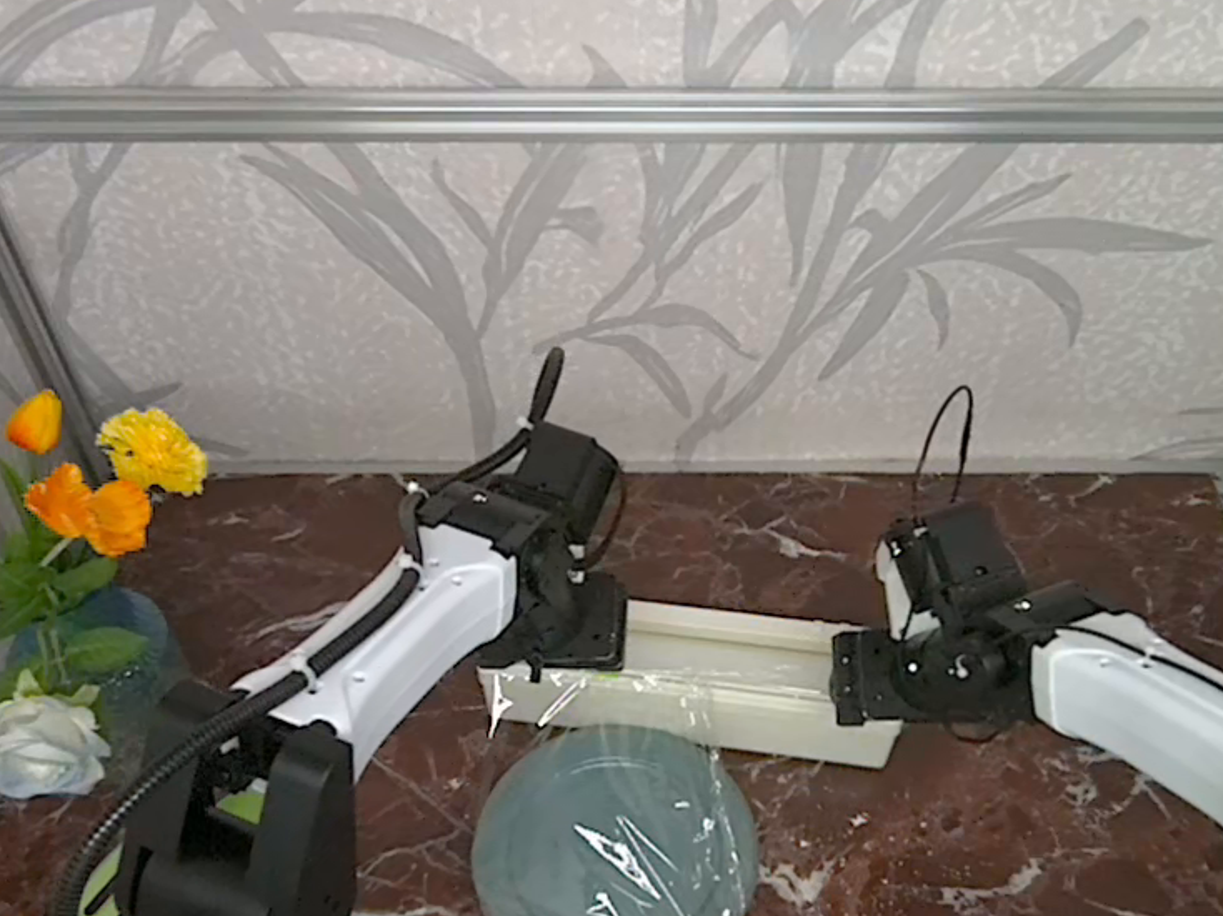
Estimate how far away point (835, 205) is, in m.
1.05
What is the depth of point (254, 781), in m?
0.58
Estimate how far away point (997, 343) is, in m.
1.17
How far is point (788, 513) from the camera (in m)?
1.20
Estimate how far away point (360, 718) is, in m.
0.57
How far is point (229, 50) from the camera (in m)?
0.94
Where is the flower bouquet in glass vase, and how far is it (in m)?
(50, 587), 0.854 m
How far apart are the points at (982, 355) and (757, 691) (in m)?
0.44
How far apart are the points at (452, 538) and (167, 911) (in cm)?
24.5
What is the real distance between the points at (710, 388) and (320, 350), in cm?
37.7
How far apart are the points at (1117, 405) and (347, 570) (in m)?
0.77
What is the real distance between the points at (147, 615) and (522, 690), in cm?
30.5
